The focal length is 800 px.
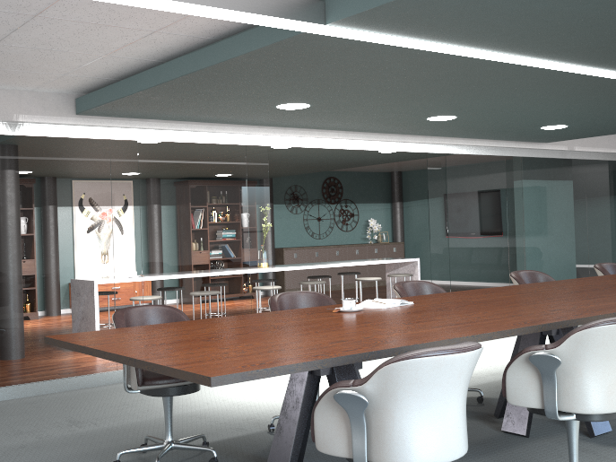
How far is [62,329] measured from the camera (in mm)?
5816

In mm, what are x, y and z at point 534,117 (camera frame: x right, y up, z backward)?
(1981, 989, -7039)

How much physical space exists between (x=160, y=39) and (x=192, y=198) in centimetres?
237

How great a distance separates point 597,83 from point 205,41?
2700 millimetres

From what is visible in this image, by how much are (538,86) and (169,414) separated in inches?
129

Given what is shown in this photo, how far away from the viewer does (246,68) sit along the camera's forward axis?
4403 mm

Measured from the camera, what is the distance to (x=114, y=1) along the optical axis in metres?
2.98

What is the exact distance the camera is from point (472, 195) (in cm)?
870

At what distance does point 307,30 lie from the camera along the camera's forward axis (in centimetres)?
357

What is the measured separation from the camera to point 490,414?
4738 mm

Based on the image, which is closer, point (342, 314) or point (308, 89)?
point (342, 314)

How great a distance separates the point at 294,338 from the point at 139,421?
2.11 meters

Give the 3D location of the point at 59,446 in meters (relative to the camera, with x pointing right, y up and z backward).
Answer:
(-1.35, -1.17, -4.27)

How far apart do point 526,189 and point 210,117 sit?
4.52 m

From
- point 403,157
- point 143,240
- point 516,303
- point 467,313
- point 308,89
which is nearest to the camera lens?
point 467,313

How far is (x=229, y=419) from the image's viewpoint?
15.7ft

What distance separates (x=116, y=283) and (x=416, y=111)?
2.72 m

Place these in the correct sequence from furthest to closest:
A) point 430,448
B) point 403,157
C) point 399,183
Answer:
point 399,183, point 403,157, point 430,448

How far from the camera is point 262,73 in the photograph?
14.9 feet

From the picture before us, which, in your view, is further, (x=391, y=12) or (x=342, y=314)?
(x=342, y=314)

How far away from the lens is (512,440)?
4.18 metres

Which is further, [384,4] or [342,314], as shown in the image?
[342,314]

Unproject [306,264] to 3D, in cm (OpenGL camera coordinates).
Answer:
(-2, -41, -990)
